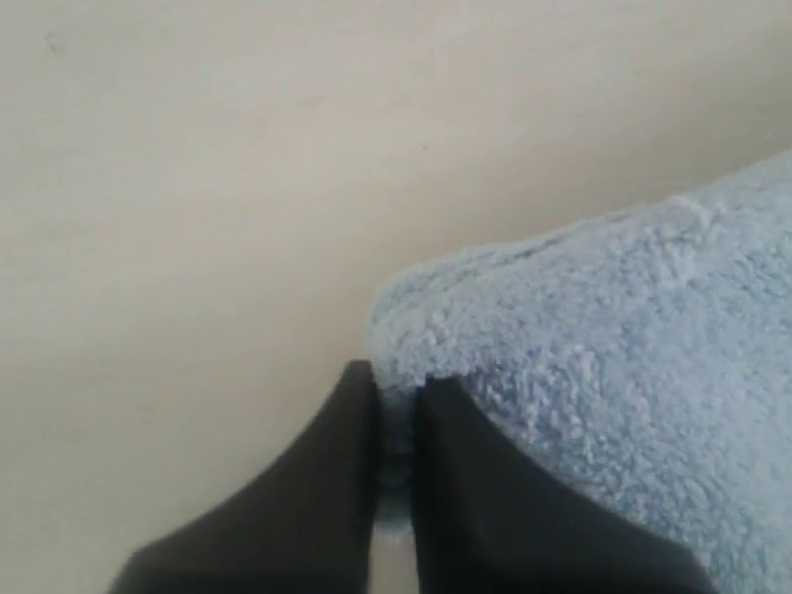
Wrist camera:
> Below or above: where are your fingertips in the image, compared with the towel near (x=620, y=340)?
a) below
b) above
a
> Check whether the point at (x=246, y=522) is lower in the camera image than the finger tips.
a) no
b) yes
b
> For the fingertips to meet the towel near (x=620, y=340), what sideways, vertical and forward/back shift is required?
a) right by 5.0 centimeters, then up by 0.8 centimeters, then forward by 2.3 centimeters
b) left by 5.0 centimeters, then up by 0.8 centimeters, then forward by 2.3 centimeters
a
